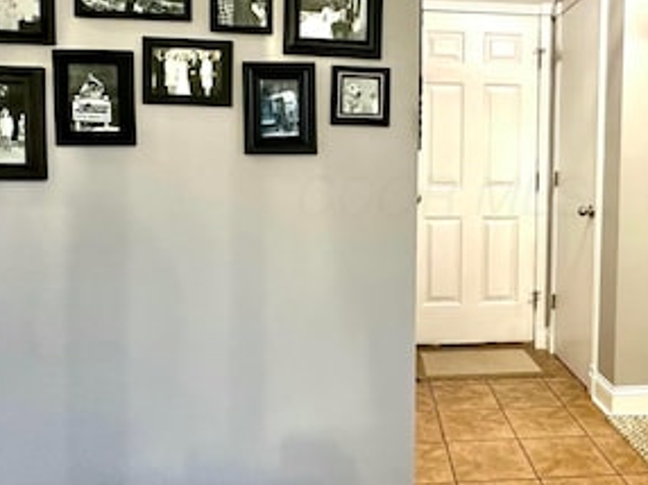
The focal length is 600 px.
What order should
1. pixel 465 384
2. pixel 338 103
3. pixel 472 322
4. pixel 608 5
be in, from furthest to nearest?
1. pixel 472 322
2. pixel 465 384
3. pixel 608 5
4. pixel 338 103

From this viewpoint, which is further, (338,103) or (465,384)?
(465,384)

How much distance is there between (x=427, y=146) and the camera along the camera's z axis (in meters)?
3.35

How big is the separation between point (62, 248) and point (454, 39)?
2421 mm

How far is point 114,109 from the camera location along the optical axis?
1.55 metres

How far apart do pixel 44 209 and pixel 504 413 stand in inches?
76.7

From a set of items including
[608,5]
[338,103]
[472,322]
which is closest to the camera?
[338,103]

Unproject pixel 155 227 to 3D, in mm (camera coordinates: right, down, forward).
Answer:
(-390, -45, 1589)

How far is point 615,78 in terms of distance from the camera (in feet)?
7.90

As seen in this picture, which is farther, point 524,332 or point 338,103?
point 524,332

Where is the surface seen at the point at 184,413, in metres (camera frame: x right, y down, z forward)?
(-0.32, 0.42, 1.64)

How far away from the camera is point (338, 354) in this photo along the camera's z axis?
1.59 m

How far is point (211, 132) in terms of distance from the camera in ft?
5.07

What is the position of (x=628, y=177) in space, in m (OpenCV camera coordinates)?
(1.30, -0.28, 2.37)

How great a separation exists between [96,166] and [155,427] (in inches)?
25.9

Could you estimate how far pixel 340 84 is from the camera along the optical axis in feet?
4.90

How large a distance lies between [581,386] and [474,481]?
1.06 metres

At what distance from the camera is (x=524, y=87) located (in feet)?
10.7

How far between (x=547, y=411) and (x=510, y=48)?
1.96m

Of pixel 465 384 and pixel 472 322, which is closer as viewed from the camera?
pixel 465 384

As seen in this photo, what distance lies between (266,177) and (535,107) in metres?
2.28

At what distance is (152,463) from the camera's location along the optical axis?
1.66 meters

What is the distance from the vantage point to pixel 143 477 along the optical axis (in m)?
1.67
